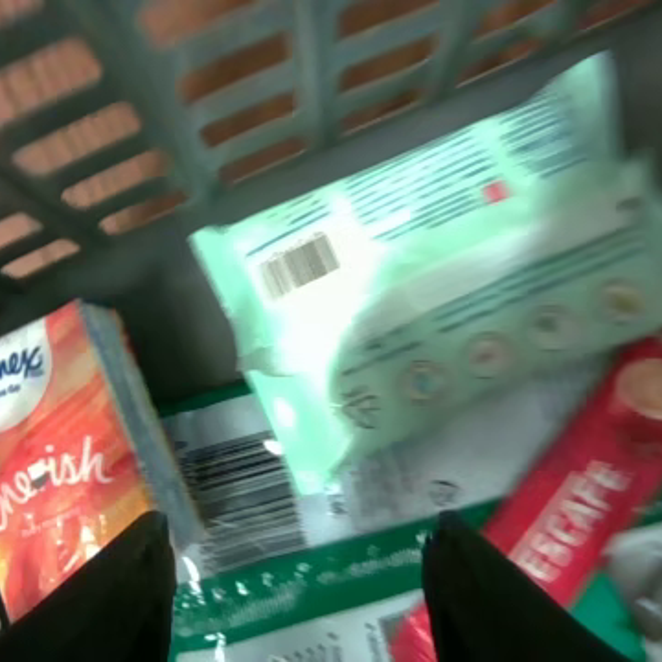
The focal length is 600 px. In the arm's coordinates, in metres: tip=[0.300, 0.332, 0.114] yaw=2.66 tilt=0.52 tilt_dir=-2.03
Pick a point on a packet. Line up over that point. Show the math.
Packet: at (45, 420)
Going straight down, the gripper lands at: (296, 464)
Offset right in the picture ≈ -0.065 m
Offset up in the picture ≈ 0.014 m
Picture right, in the arm's axes = (cos(yaw), sin(yaw)) = (cos(2.66), sin(2.66)) = (-0.886, 0.463)
Picture up, in the arm's axes = (-sin(yaw), cos(yaw)) = (-0.463, -0.886)
Move = offset right × picture right + offset up × picture up = -0.065 × (-0.886, 0.463) + 0.014 × (-0.463, -0.886) = (0.051, -0.042) m
Target = tip + move = (0.300, 0.332) + (0.051, -0.042) = (0.351, 0.290) m
Length of the move = √(0.051² + (-0.042)²) = 0.066 m
Lined up to begin with (within 0.02 m)? 0.066 ≥ 0.02, so no
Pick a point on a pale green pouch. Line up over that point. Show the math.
Pale green pouch: at (490, 258)
Going straight down, the gripper lands at: (296, 464)
Offset right in the picture ≈ 0.054 m
Offset up in the picture ≈ 0.059 m
Picture right, in the arm's axes = (cos(yaw), sin(yaw)) = (cos(2.66), sin(2.66)) = (-0.886, 0.463)
Picture up, in the arm's axes = (-sin(yaw), cos(yaw)) = (-0.463, -0.886)
Move = offset right × picture right + offset up × picture up = 0.054 × (-0.886, 0.463) + 0.059 × (-0.463, -0.886) = (-0.075, -0.027) m
Target = tip + move = (0.300, 0.332) + (-0.075, -0.027) = (0.225, 0.305) m
Length of the move = √((-0.075)² + (-0.027)²) = 0.080 m
Lined up to begin with (within 0.02 m)? 0.080 ≥ 0.02, so no
